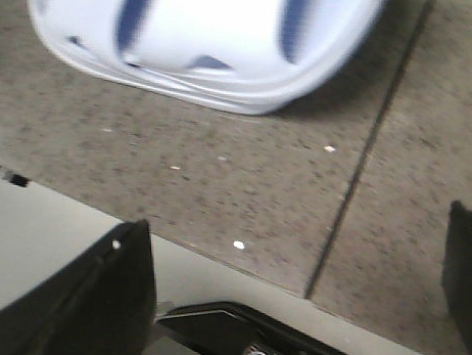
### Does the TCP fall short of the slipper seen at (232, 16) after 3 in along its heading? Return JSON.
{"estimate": true}

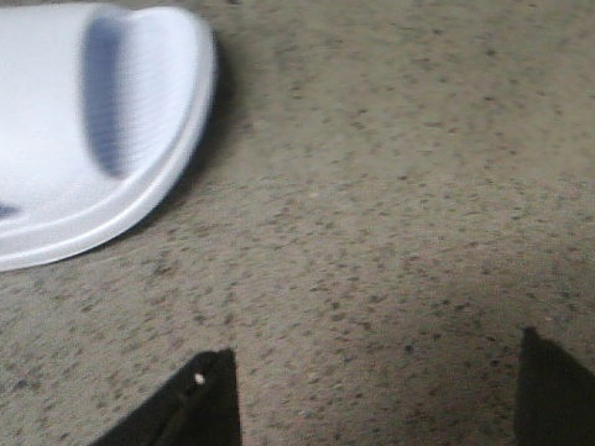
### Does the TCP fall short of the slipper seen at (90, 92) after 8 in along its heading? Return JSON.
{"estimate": false}

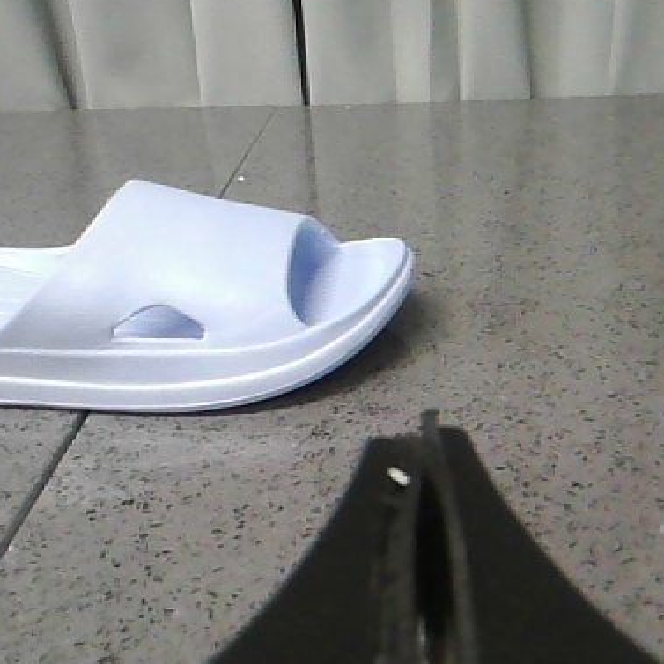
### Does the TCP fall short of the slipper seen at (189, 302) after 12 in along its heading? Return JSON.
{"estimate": false}

